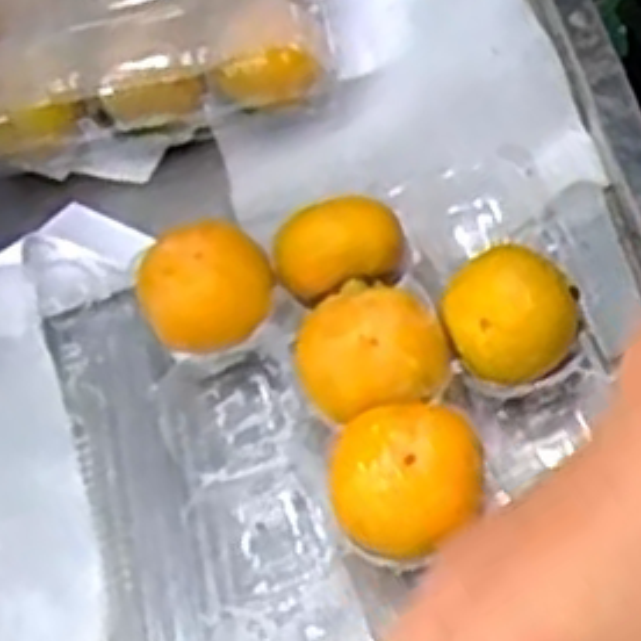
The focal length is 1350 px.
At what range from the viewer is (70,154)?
585 millimetres

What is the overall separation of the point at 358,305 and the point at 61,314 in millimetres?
125

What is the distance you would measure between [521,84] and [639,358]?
9.69 inches

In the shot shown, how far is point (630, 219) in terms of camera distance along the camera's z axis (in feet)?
1.720

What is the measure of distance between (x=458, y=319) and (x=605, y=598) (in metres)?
0.187

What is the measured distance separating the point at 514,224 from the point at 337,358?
0.108 meters

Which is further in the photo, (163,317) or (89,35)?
(89,35)

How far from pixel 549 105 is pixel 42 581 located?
0.275 metres

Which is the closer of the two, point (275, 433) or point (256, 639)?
point (256, 639)

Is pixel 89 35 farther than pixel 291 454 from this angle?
Yes

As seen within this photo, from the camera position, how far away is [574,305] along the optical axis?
0.490 meters

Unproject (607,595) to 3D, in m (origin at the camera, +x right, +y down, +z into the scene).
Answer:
(0.066, 0.064, 0.311)

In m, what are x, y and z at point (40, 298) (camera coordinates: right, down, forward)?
(-0.108, -0.009, 0.539)

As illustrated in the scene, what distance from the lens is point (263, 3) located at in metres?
0.581

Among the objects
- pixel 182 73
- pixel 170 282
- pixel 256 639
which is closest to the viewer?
pixel 256 639

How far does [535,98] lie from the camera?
56.1cm

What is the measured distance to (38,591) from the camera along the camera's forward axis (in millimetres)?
472

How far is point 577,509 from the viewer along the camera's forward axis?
0.324 meters

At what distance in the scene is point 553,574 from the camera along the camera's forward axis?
0.316 meters

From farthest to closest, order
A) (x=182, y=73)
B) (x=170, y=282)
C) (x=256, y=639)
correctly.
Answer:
(x=182, y=73) → (x=170, y=282) → (x=256, y=639)

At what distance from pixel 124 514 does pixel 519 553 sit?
207 mm

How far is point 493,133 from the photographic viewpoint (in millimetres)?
548

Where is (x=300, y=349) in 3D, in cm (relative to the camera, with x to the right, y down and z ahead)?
(-0.7, 1.0, 48.3)
